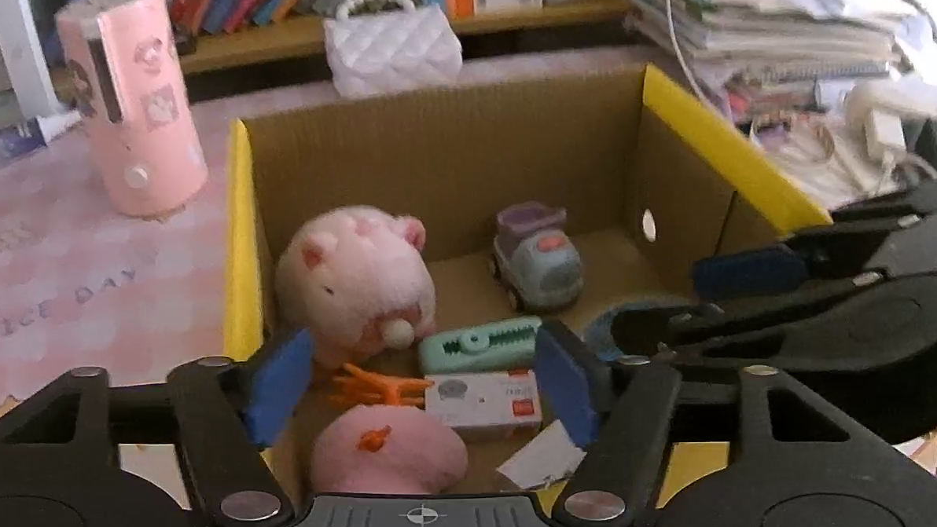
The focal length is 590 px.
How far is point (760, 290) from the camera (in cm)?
19.2
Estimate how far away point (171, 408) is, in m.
0.084
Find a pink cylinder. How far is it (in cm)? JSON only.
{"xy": [133, 107], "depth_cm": 36.7}
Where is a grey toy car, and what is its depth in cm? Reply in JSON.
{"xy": [538, 260], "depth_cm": 31.2}
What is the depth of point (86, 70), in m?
0.346
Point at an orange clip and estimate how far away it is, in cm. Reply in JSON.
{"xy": [376, 386], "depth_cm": 24.3}
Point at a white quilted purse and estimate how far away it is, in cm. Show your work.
Pixel: (392, 48)
Opposite edges: (326, 49), (452, 30)
Span in pixels = √((452 - 326)² + (49 - 30)²) = 127 px
Actual span ≈ 12.4 cm
Depth = focal length × actual span / span in pixels = 590 × 12.4 / 127 = 57.6 cm
